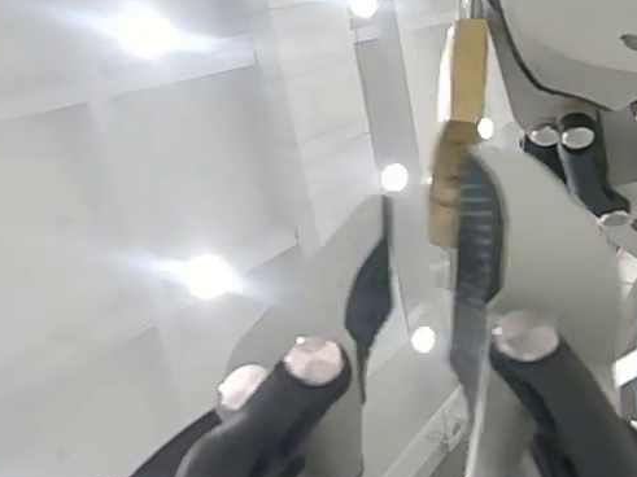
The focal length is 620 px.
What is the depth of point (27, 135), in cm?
270.5
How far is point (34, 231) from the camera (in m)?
2.740
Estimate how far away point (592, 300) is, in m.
0.101
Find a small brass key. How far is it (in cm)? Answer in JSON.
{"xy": [444, 188], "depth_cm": 13.3}
